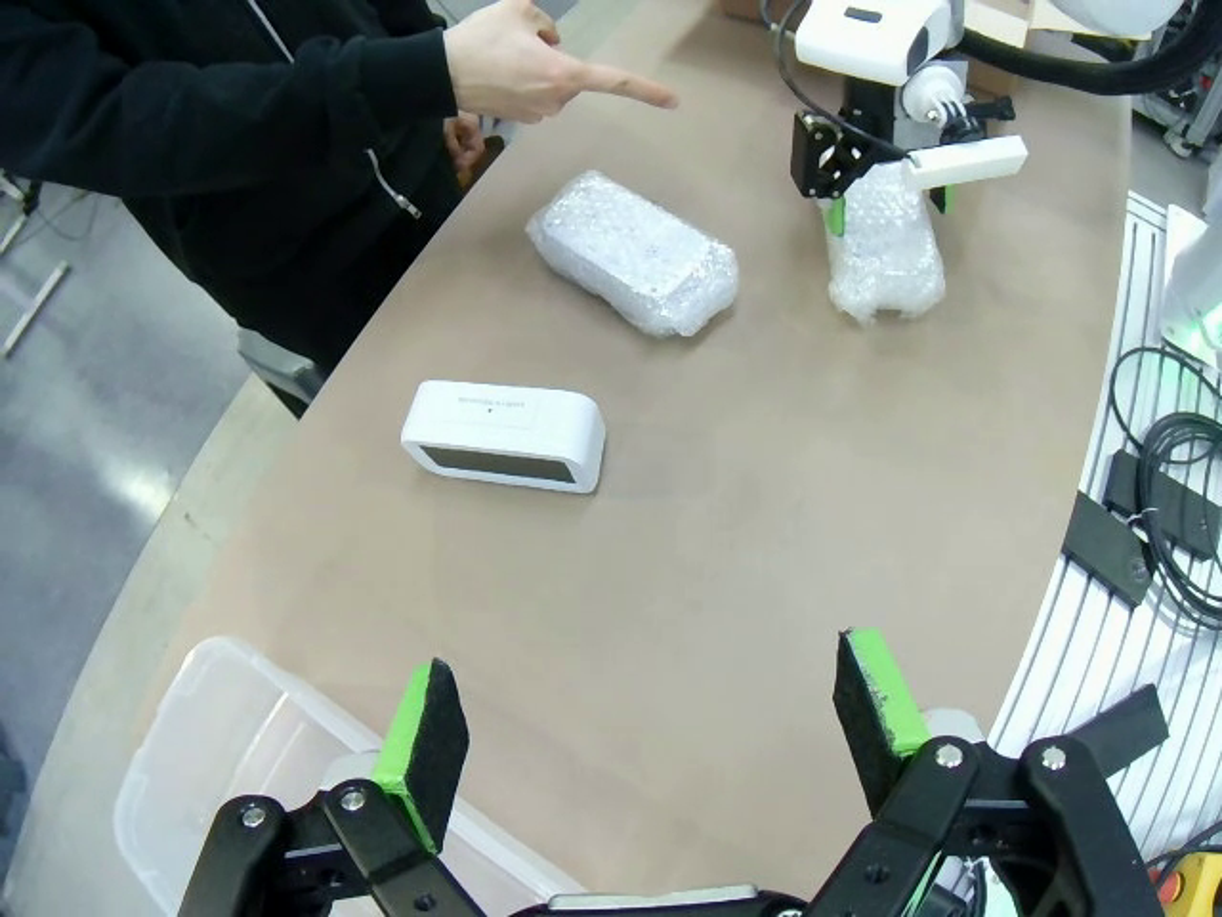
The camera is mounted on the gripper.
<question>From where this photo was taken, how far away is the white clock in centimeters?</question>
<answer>45.1 centimeters</answer>
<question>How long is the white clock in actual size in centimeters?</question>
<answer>13.9 centimeters</answer>
